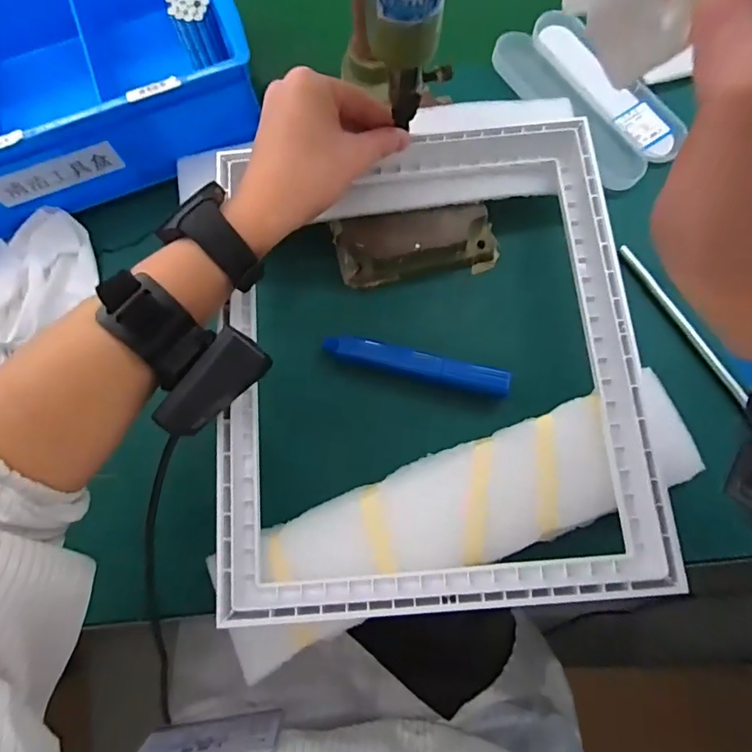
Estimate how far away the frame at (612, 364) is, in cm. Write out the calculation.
Edges: (449, 133), (449, 611)
Actual size: about 32.4 cm
Size in the image = 611 - 133 = 478 px
Focal length: about 490 px
Distance from the camera = focal length * actual size / size in the image = 490 * 32.4 / 478 = 33.2 cm
